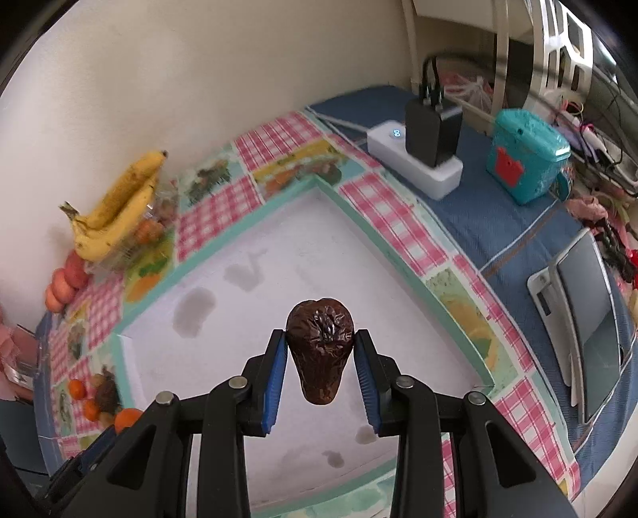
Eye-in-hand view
quick one: x, y, z of the black charger from the camera in centimeters? axes x right, y down, z forward. (9.6, -12.8, 15.7)
Give the position of the power strip in the camera frame (x right, y down, z forward), in centimeters. (7.7, -15.2, 23.8)
